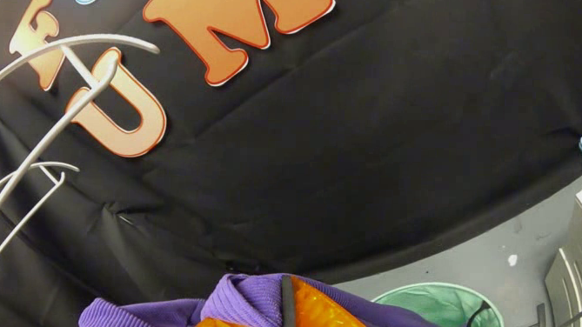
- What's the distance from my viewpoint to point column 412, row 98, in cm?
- Looks like 67 cm.
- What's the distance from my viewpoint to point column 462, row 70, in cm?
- Looks like 61 cm.
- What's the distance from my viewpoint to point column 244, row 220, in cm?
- Looks like 94 cm.
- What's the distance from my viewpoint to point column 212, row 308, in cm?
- Looks like 10 cm.
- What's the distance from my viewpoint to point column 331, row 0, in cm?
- Looks like 53 cm.
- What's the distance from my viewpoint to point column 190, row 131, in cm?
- Looks like 73 cm.
